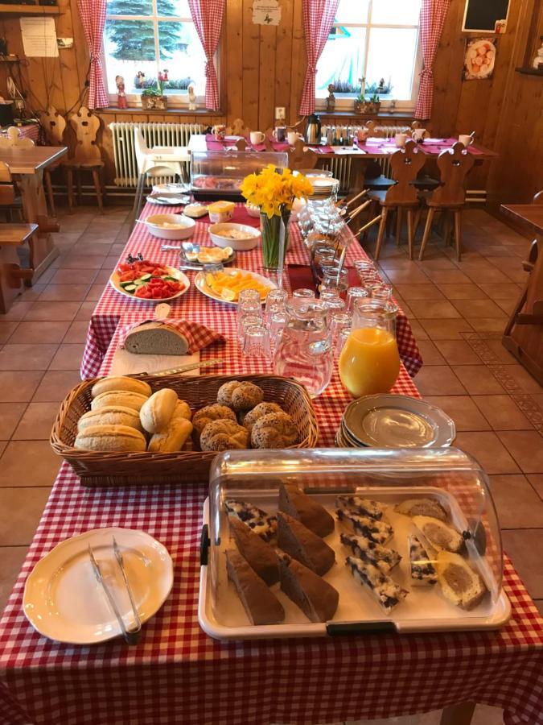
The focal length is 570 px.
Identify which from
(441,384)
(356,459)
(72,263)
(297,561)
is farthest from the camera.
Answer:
(72,263)

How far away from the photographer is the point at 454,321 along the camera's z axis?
3695 mm

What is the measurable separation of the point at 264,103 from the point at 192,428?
17.0 ft

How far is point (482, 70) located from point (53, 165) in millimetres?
4226

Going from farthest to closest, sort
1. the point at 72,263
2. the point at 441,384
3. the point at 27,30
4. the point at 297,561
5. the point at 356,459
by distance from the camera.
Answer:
the point at 27,30 > the point at 72,263 > the point at 441,384 > the point at 356,459 > the point at 297,561

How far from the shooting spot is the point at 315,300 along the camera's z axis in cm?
169

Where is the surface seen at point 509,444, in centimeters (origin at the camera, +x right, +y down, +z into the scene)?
(107, 37, 256)

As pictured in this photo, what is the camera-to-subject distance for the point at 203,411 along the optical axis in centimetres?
119

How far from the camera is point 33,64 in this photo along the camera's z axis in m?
5.30

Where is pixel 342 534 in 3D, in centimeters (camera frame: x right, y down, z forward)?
(12, 30, 98)

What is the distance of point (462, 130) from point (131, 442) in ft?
19.5

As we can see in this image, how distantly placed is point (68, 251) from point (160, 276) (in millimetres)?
2914

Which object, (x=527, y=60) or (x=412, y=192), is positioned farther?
(x=527, y=60)

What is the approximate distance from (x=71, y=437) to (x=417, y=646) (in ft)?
2.40

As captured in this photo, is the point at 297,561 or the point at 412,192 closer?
the point at 297,561

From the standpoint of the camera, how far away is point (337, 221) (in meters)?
2.46

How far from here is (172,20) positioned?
17.9ft

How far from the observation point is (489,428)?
266cm

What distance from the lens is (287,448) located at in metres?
1.08

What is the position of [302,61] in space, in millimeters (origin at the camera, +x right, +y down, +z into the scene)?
(294, -2887, 5453)

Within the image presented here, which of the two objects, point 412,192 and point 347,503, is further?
point 412,192

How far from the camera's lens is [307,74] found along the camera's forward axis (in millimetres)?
5453

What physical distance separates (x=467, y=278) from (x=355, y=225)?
1.19 meters
